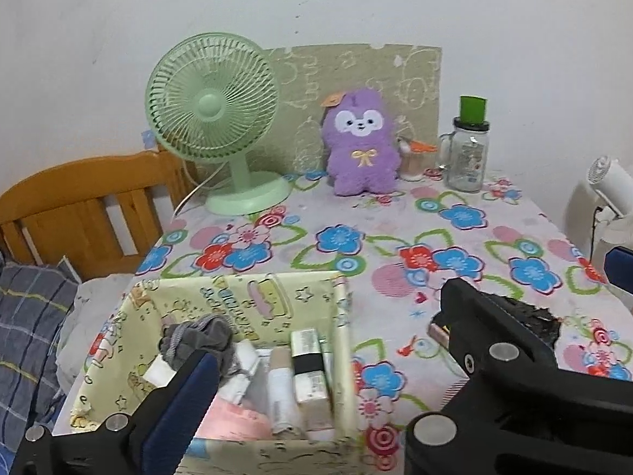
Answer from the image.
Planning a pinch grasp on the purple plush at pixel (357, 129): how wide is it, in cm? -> roughly 12.6 centimeters
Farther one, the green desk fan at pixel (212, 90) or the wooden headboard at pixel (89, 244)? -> the wooden headboard
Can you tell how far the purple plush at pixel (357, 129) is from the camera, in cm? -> roughly 58.8 centimeters
